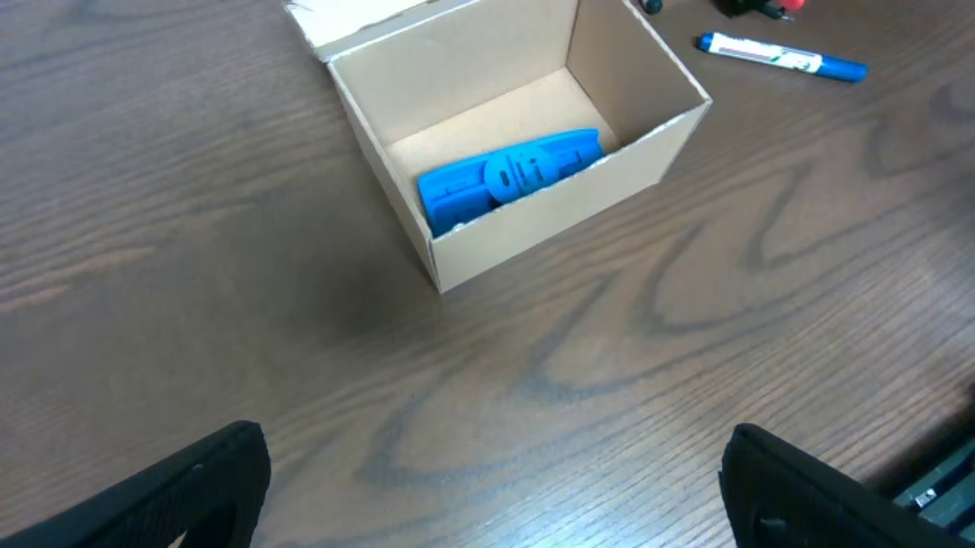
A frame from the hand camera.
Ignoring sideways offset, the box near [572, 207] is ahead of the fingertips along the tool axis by 24.8 cm.
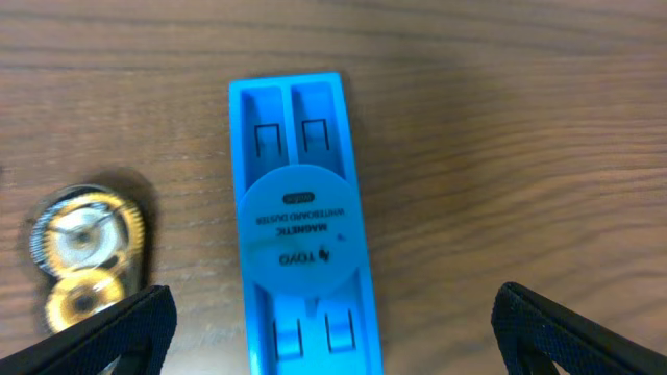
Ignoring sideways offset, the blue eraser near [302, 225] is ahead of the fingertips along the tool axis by 4.5 cm.
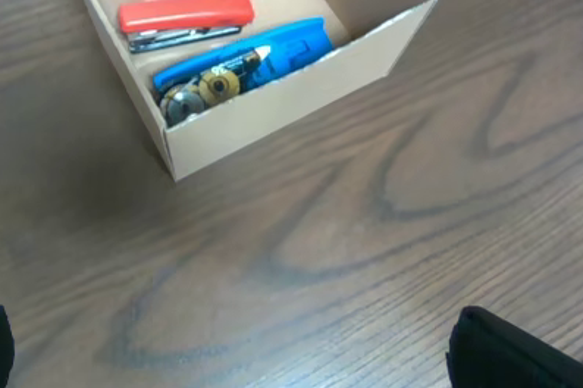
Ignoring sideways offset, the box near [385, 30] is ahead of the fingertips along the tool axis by 23.3 cm.
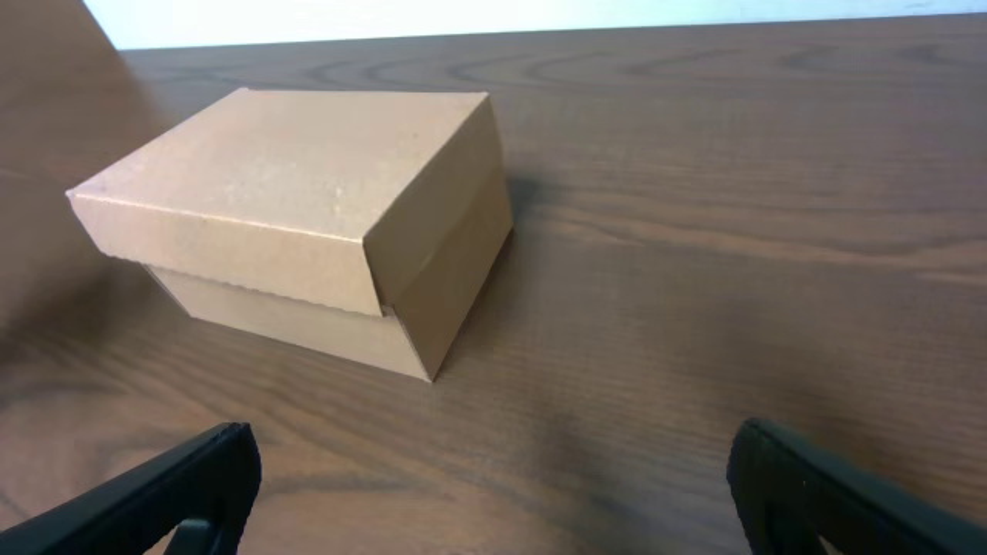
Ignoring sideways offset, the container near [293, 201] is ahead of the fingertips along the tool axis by 14.4 cm.
